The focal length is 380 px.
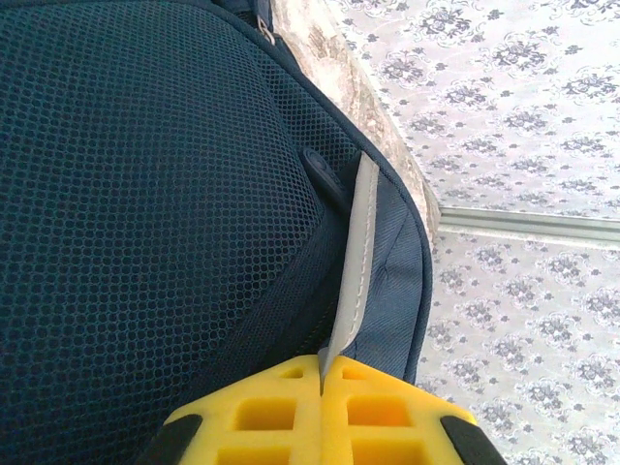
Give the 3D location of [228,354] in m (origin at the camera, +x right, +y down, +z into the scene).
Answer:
(-0.022, 0.033, 0.104)

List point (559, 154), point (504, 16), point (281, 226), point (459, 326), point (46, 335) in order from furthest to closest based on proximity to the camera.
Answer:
point (459, 326) > point (559, 154) > point (504, 16) > point (281, 226) > point (46, 335)

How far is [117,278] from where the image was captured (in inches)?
3.72

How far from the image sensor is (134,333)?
9.3cm

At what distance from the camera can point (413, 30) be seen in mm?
409

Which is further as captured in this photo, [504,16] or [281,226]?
[504,16]

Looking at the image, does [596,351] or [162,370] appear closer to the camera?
[162,370]

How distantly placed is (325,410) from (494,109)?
0.524m

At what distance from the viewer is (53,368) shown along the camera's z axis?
82mm

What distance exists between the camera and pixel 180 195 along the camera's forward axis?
108 mm

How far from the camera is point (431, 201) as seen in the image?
0.730m

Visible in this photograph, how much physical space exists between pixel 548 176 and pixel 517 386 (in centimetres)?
36.8

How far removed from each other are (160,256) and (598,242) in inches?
32.43

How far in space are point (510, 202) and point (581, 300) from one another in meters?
0.212

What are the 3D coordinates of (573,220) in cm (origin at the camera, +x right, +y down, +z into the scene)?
(49.5, -2.3, 70.3)

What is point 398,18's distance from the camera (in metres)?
0.400

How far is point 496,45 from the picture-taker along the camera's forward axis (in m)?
0.396
